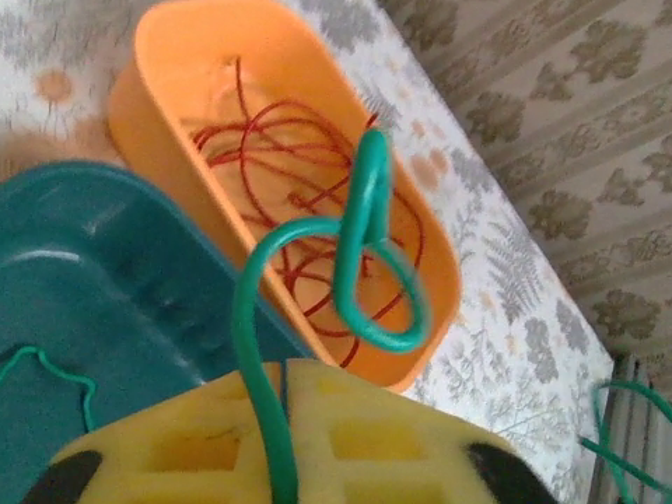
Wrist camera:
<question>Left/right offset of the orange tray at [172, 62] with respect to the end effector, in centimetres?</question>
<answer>left 6.5 centimetres</answer>
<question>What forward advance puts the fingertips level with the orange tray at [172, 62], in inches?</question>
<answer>approximately 10.6 inches</answer>
